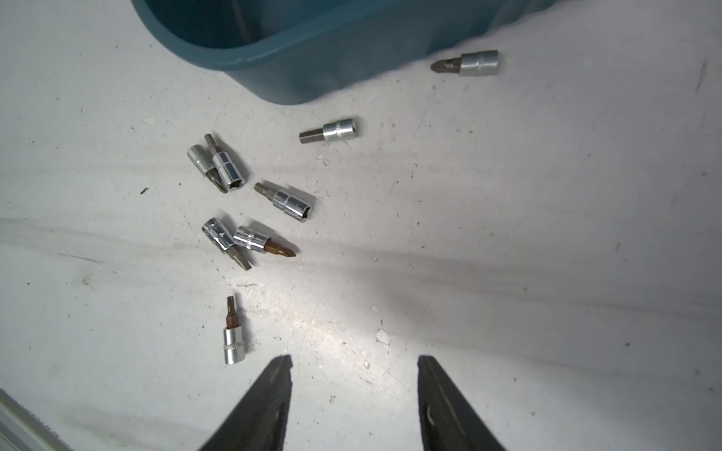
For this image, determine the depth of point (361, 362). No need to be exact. 152 millimeters.
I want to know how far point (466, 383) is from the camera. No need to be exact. 145 millimeters.
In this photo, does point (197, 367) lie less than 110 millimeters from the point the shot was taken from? Nope.
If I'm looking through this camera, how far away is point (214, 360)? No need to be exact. 164 millimeters.
